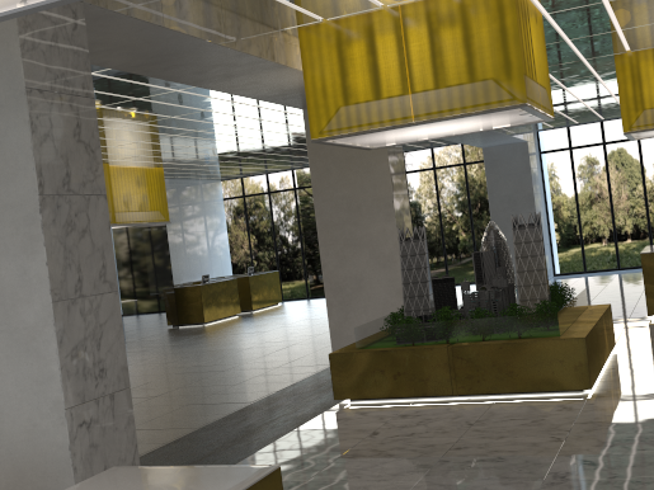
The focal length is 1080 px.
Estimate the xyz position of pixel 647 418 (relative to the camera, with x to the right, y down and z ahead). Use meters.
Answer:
(3.73, 2.13, 14.61)

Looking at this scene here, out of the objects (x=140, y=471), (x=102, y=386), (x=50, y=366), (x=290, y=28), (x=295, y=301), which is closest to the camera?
(x=140, y=471)

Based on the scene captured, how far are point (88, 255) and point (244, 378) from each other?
12125 mm

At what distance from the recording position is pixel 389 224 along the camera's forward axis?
2298 cm

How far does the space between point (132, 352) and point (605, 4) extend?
54.9 ft

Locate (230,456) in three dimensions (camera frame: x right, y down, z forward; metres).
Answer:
(-1.24, 2.72, 14.07)

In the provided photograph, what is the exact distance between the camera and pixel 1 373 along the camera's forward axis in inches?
390

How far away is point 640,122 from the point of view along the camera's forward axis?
86.9 ft

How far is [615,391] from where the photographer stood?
16866 millimetres

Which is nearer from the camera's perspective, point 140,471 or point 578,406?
point 140,471

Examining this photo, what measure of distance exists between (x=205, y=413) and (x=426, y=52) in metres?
6.62

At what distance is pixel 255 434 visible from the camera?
1556 centimetres

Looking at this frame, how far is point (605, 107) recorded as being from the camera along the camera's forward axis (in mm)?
40390

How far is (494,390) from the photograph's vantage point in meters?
16.9

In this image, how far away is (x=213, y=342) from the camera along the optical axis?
32.1m

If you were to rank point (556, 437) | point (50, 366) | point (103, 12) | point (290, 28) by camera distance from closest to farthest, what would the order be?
point (50, 366) < point (103, 12) < point (556, 437) < point (290, 28)

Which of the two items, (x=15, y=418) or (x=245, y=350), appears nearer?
(x=15, y=418)

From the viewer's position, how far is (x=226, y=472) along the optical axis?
7354mm

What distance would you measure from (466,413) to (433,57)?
5.09 m

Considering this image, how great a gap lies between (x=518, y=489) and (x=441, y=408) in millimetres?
5318

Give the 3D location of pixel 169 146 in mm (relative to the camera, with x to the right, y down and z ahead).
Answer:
(-4592, -2932, 32167)

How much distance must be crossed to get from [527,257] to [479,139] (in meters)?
20.7

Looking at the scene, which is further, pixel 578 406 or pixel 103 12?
pixel 578 406
